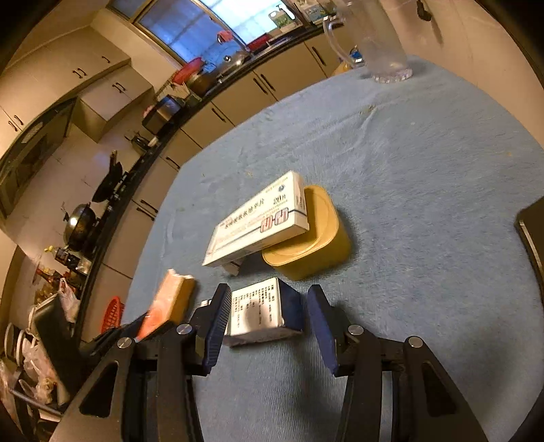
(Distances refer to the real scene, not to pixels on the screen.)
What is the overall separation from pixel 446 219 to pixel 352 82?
323 millimetres

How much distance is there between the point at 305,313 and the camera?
147 mm

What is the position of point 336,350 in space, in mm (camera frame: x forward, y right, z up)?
(68, 26, -45)

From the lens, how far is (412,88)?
192 millimetres

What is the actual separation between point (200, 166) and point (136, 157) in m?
1.610

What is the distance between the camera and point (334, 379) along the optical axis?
10.7cm

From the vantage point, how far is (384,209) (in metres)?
0.149

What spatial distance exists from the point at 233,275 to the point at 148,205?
109.0cm

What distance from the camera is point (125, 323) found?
314 mm

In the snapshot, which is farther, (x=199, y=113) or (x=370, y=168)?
(x=199, y=113)

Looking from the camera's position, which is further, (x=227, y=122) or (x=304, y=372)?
(x=227, y=122)

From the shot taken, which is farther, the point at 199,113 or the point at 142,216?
the point at 199,113

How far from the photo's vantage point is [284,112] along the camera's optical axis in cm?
36.1

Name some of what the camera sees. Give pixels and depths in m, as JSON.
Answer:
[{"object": "yellow tub", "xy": [313, 248], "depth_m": 0.138}, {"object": "small white barcode box", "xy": [261, 309], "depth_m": 0.129}, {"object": "long white box", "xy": [258, 221], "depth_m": 0.160}]

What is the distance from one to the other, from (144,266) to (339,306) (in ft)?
1.278

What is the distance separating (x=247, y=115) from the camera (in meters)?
1.281

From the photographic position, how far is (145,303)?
301 mm

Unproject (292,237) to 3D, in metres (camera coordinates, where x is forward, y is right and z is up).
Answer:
(0.151, 0.018, -0.002)
